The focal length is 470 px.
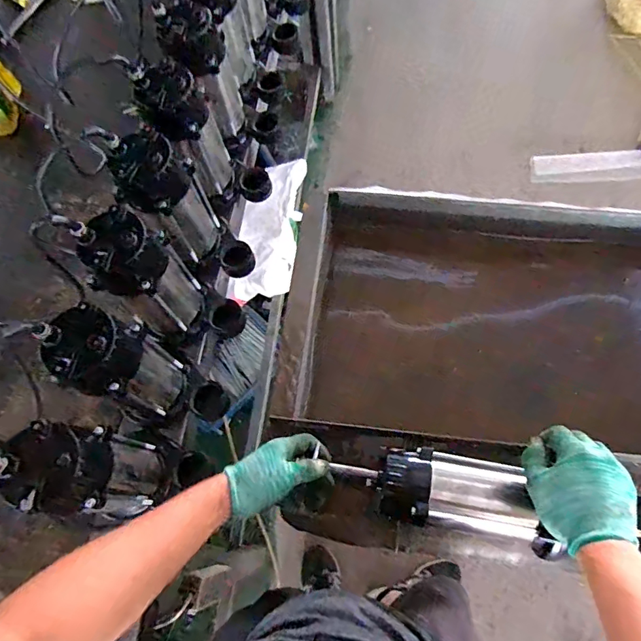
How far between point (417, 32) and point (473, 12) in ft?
0.906

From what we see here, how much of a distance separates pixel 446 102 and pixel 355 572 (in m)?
1.827

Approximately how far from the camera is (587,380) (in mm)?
934

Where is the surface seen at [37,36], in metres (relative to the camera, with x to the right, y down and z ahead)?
(-0.646, -0.648, 1.096)

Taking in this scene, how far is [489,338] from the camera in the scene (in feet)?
3.217

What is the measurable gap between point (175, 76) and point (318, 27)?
4.229ft

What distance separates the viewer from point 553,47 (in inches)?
81.38

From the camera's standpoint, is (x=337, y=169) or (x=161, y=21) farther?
(x=337, y=169)

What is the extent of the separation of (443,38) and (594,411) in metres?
2.051

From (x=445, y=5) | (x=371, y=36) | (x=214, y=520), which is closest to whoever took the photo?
(x=214, y=520)

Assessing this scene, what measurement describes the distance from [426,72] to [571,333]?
1.621 m

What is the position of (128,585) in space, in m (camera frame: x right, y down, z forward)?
(-0.186, 0.257, 0.452)

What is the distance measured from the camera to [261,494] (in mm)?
548

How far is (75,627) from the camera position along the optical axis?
0.411 meters

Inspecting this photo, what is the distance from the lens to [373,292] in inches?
37.74

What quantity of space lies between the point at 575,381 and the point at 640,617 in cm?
65.8

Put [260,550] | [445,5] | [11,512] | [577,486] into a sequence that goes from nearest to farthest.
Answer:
[577,486]
[11,512]
[260,550]
[445,5]

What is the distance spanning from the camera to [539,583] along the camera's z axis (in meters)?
1.327

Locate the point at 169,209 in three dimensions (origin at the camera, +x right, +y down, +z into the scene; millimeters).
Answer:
(-208, -153, 655)

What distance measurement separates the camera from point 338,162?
72.43 inches

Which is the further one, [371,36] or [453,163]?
[371,36]

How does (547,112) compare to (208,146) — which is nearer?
(208,146)

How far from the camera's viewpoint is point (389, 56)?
7.009 feet
